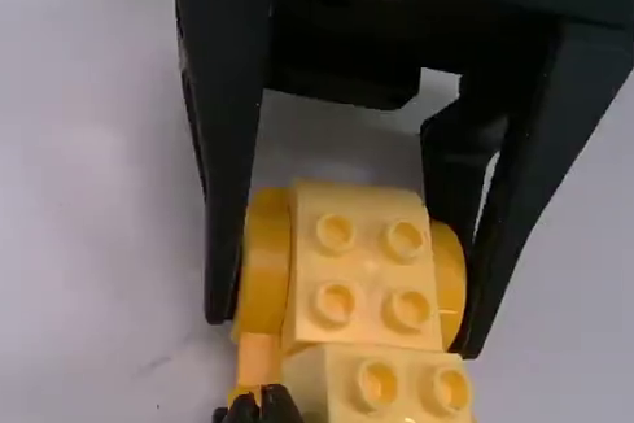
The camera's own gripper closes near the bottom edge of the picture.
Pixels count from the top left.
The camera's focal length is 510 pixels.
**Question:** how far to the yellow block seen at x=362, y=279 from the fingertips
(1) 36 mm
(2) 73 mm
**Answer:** 1

